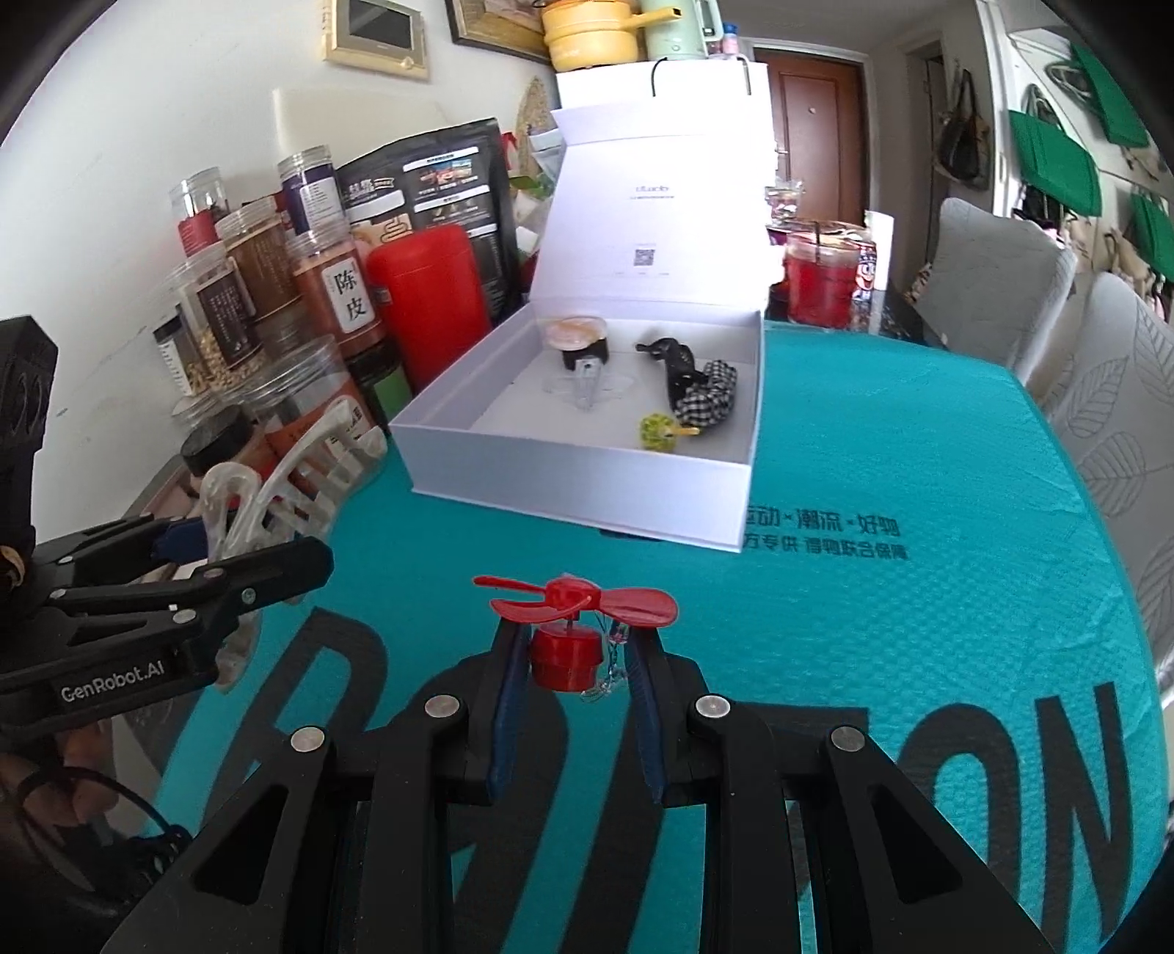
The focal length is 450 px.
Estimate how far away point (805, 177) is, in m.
2.631
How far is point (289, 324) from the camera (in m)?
0.311
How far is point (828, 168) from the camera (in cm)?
249.1
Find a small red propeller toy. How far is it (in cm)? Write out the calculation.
Position in the image: (564, 650)
Endpoints: (575, 577), (575, 691)
Size in pixels = 691 - 577 = 114 px
True size ~ 2.9 cm
Distance from the camera = focal length * true size / size in pixels = 450 * 2.9 / 114 = 11.4 cm
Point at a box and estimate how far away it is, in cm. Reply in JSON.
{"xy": [654, 243], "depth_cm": 36.9}
